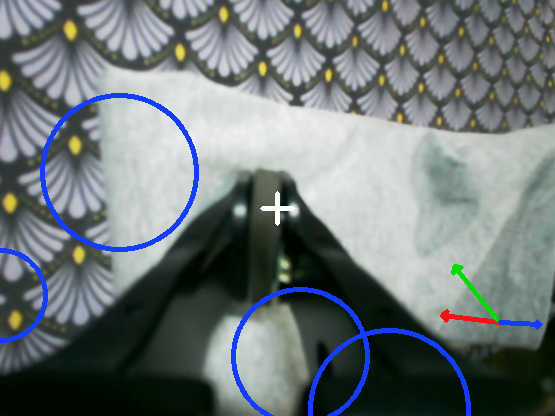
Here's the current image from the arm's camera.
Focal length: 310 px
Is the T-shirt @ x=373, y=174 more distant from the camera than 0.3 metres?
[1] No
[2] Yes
[1] No
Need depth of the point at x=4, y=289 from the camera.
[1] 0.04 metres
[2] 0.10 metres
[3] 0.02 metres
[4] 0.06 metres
[2] 0.10 metres
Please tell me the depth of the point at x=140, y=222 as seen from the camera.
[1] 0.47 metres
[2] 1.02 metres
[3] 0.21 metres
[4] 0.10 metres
[4] 0.10 metres
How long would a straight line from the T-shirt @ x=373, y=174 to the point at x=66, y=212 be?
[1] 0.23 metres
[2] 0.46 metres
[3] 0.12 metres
[3] 0.12 metres
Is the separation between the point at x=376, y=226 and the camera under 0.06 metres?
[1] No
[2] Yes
[1] No
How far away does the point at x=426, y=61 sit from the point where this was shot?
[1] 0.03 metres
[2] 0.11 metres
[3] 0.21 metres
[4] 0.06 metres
[3] 0.21 metres
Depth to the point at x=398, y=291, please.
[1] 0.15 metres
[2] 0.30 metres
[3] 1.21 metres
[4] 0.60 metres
[1] 0.15 metres
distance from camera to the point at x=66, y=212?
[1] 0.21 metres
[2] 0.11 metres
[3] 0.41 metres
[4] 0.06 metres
[2] 0.11 metres
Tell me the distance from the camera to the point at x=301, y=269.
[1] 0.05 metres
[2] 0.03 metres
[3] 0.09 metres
[3] 0.09 metres
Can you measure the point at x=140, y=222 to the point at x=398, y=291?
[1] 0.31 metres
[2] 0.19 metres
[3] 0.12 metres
[3] 0.12 metres
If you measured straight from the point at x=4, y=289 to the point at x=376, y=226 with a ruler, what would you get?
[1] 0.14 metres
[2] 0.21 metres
[1] 0.14 metres
